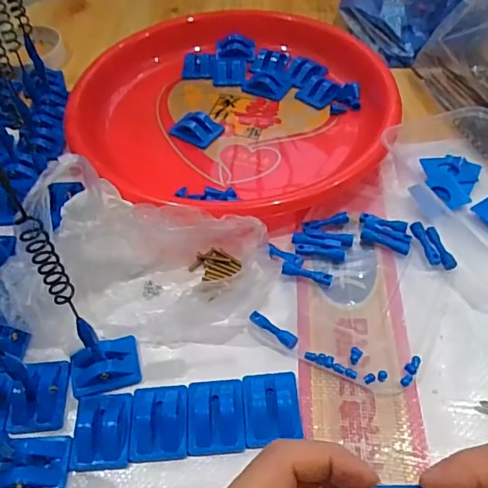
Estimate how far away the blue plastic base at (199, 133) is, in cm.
47.1
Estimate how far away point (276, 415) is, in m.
0.301
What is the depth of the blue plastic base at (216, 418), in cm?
30.4
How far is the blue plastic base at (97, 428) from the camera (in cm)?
30.0
